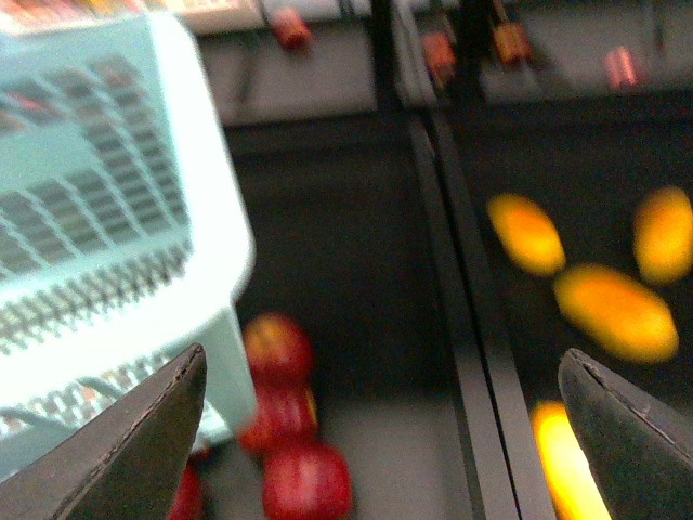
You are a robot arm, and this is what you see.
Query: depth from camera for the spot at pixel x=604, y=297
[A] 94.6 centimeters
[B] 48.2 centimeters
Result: [B] 48.2 centimeters
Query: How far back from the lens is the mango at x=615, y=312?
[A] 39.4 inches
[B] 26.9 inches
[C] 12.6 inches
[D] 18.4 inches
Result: [D] 18.4 inches
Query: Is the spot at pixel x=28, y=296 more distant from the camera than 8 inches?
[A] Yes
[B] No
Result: [A] Yes
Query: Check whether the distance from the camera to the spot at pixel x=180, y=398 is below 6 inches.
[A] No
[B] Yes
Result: [B] Yes
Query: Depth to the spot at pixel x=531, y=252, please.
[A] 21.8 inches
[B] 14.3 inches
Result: [A] 21.8 inches
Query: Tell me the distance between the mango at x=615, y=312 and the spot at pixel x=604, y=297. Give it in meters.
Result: 0.022 meters
